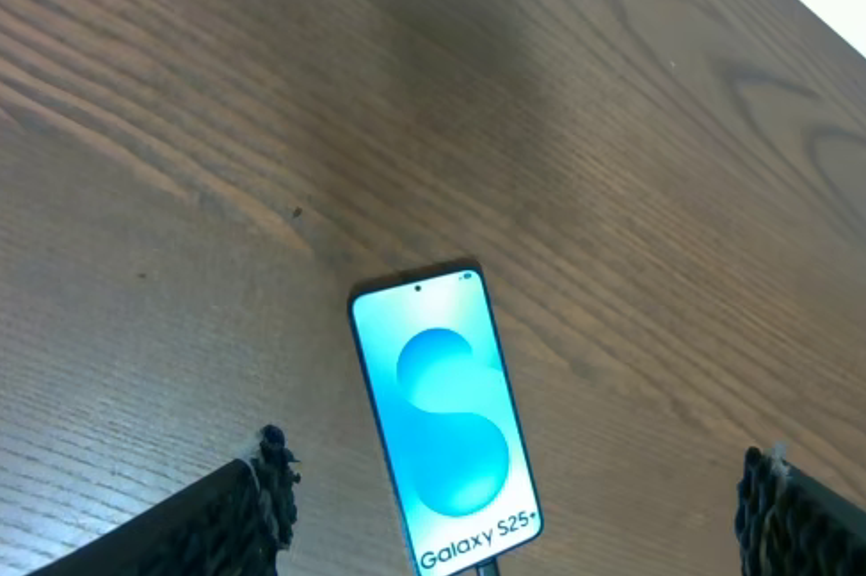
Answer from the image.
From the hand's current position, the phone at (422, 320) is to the left.
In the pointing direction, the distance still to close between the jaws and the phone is 19.3 cm.
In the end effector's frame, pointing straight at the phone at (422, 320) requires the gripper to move down.
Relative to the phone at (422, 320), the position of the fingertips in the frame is lower.
